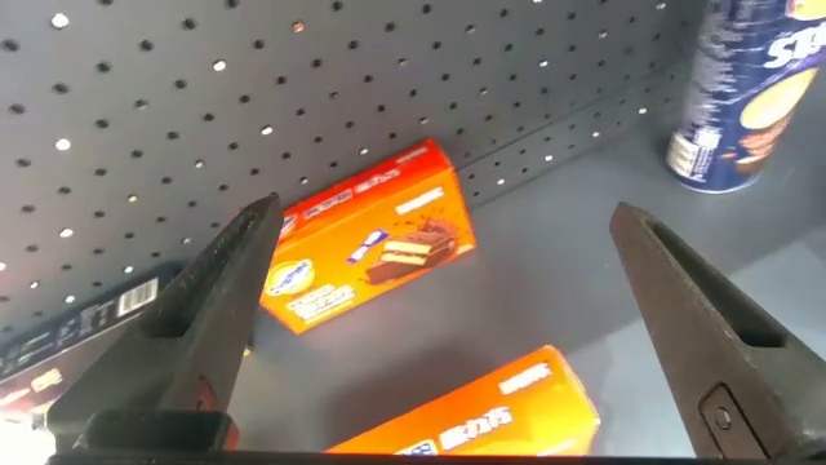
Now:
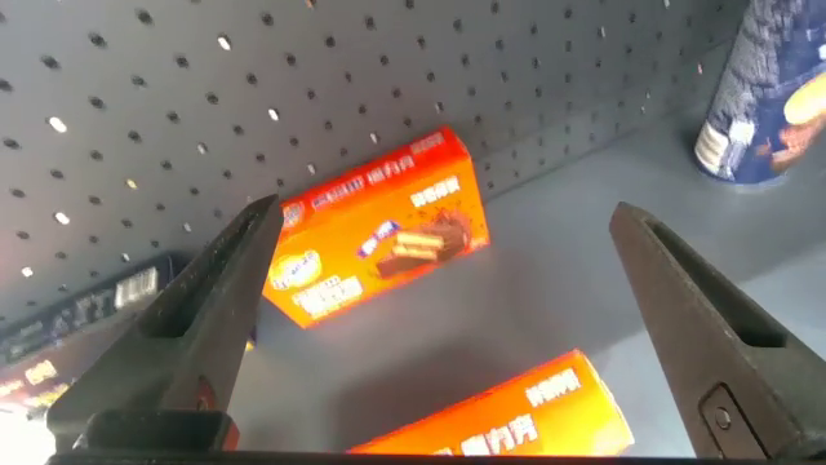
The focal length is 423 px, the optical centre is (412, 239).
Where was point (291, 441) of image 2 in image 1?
[287, 442]
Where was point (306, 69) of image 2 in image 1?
[295, 88]
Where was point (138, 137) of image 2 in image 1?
[141, 155]
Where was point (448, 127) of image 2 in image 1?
[431, 139]
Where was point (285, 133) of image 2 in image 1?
[278, 148]
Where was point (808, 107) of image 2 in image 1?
[763, 116]
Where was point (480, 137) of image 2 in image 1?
[463, 148]
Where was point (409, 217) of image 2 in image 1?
[397, 225]
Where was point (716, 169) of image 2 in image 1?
[688, 175]
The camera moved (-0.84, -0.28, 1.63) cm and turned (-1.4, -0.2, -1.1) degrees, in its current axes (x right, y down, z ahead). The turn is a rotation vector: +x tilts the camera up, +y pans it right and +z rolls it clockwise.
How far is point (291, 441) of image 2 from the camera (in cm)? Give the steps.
Same point in image 1: (287, 442)
Lens distortion: small
With the camera's turn undone = (287, 442) rotated by (1.4, 0.2, 1.1) degrees = (286, 427)
Shift in y = 427 - 441 = -14 px
Pixels from centre = 427 - 239 = 188 px
Depth = (focal length × move down - pixels from centre × move ahead) / shift = (423 × (-0.28) - 188 × 1.63) / (-14) = (-118.44 - 306.44) / (-14) = -424.88 / (-14) = 30.3 cm
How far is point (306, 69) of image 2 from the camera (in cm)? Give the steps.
Same point in image 1: (295, 88)
Lens distortion: small
With the camera's turn undone = (295, 88) rotated by (1.4, 0.2, 1.1) degrees = (299, 74)
Shift in x = 299 - 306 = -7 px, too small to triangulate
Depth by eye ≈ 23.2 cm
